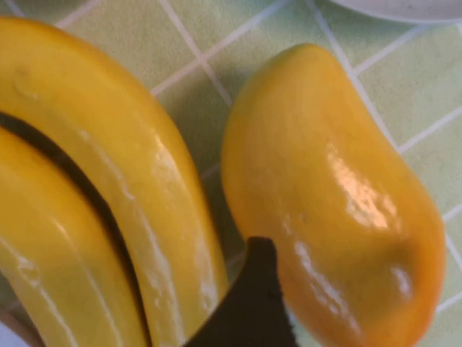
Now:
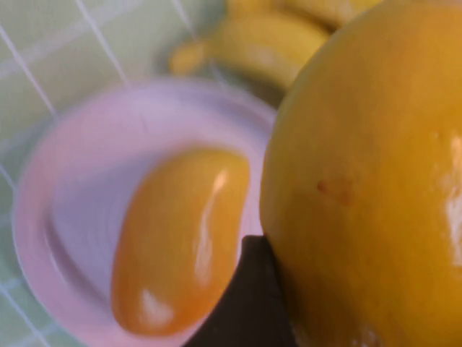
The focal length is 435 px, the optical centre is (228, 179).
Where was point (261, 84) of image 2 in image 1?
out of view
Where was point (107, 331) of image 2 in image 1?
out of view
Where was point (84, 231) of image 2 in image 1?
out of view
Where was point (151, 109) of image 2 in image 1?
out of view
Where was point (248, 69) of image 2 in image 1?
out of view
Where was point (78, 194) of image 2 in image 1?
out of view
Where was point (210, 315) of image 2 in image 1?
on the gripper
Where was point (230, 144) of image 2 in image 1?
out of view
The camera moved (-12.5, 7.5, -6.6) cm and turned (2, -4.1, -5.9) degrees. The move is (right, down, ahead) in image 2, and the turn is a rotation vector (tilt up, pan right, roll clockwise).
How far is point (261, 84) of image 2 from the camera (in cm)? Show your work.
In image 1: out of view, so can't triangulate
Estimated depth ≈ 25.6 cm
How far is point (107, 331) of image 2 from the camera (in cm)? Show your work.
In image 1: out of view, so can't triangulate
Estimated depth ≈ 28.4 cm
